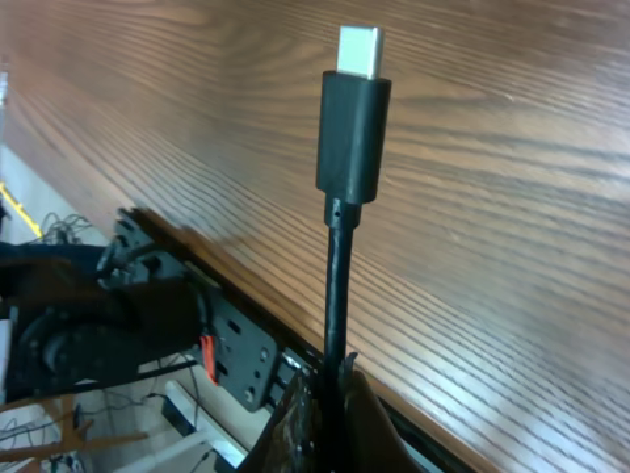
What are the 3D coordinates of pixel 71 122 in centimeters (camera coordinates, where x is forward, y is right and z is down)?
(54.7, -30.4, -14.2)

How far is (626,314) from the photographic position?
0.198m

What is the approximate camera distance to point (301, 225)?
12.73 inches

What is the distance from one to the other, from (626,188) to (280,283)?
238 millimetres

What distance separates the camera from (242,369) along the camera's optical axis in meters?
0.332

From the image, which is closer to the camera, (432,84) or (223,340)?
(432,84)

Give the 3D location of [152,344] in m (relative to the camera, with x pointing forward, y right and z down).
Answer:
(0.299, -0.111, 0.075)

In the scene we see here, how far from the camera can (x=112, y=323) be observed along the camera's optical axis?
0.899ft

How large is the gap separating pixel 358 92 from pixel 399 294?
21.4cm

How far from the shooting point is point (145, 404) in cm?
215.9

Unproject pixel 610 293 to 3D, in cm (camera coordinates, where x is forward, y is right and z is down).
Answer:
(20.1, 14.7, 2.8)

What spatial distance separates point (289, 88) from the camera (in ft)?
1.054

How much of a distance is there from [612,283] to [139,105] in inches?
17.33

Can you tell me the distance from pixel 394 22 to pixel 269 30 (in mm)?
110

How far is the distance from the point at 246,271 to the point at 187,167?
119 millimetres

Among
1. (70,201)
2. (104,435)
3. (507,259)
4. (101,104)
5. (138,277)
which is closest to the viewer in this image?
(507,259)

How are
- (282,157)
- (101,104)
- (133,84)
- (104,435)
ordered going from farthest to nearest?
(104,435)
(101,104)
(133,84)
(282,157)

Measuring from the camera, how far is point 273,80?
330mm

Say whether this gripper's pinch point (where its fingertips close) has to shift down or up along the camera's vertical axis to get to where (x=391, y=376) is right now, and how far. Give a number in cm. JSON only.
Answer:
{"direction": "down", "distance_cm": 5.9}

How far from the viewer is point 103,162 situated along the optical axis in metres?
0.505

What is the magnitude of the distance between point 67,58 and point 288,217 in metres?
0.410

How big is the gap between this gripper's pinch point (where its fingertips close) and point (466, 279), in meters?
0.174

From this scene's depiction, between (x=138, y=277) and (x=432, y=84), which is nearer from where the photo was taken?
(x=432, y=84)

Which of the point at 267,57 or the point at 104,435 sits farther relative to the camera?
the point at 104,435

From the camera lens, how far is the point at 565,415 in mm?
218

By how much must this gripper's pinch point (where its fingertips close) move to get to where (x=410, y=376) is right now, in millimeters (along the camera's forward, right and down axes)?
(180, 57, 57)

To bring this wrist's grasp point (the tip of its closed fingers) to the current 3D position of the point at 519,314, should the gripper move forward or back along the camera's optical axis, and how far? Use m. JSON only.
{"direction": "forward", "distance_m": 0.134}
